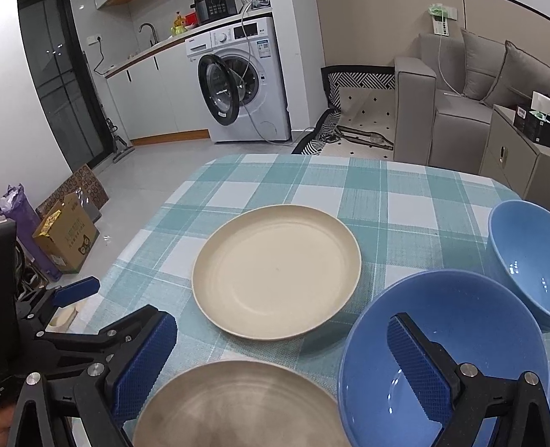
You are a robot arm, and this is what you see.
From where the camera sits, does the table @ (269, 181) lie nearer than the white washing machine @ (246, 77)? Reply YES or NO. YES.
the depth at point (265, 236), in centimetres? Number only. 34.8
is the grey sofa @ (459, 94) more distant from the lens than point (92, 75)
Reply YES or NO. NO.
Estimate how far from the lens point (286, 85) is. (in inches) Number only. 54.9
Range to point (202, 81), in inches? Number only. 57.0
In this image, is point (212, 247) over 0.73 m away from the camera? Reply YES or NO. NO.
